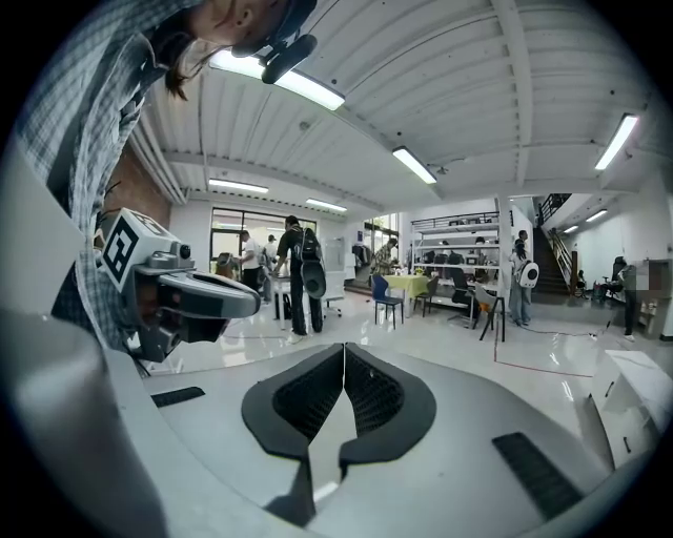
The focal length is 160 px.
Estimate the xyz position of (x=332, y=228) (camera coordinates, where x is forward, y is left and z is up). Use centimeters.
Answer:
(568.3, 35.9, 147.8)

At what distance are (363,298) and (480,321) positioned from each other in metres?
2.797

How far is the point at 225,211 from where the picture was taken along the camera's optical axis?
3.965 meters

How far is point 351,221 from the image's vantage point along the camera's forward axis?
5.421 meters

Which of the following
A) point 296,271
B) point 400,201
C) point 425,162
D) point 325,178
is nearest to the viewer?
point 296,271

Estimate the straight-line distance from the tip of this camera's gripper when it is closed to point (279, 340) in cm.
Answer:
213.1

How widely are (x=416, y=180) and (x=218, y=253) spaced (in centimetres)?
553.6

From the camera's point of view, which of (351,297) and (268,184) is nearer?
(268,184)

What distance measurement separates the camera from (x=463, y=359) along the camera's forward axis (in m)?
1.343

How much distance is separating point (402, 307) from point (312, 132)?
9.928ft

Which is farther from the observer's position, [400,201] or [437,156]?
[400,201]

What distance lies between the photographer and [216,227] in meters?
3.856

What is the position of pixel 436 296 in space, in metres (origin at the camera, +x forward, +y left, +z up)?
(3.552, -2.310, -0.683)

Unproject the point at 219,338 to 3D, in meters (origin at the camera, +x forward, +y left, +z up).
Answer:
(1.671, 1.608, -0.912)

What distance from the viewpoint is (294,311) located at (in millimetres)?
2047

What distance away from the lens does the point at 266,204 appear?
14.409 feet

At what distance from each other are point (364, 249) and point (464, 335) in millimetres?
4546

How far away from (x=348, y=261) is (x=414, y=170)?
4.035 metres

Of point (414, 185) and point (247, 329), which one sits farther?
point (414, 185)

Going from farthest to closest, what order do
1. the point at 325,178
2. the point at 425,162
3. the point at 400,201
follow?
the point at 400,201
the point at 325,178
the point at 425,162

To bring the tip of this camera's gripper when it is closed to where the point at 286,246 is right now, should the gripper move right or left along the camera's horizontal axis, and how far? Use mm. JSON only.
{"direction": "left", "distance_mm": 718}

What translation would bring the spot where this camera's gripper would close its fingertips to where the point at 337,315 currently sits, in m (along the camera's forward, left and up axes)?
(2.833, 0.100, -0.832)

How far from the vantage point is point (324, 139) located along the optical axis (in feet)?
6.500

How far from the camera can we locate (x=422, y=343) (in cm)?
182.3

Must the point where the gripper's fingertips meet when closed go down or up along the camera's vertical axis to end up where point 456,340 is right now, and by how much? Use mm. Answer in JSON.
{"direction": "down", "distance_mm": 917}

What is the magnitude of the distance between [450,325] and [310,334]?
7.427 feet

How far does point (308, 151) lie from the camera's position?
2.278 meters
